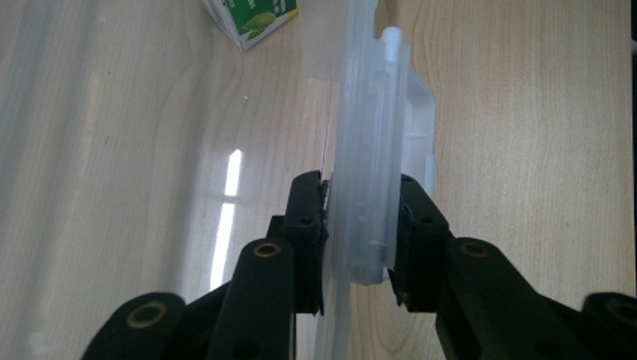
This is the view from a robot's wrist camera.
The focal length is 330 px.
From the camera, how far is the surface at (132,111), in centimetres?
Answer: 17.6 centimetres.
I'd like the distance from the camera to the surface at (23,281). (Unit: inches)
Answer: 6.5 inches.
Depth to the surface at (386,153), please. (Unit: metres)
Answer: 0.080 metres.
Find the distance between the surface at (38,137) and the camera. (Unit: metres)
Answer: 0.172 metres.
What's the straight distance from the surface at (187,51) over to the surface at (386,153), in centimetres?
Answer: 14.9 centimetres.
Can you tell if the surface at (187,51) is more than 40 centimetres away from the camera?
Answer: No.
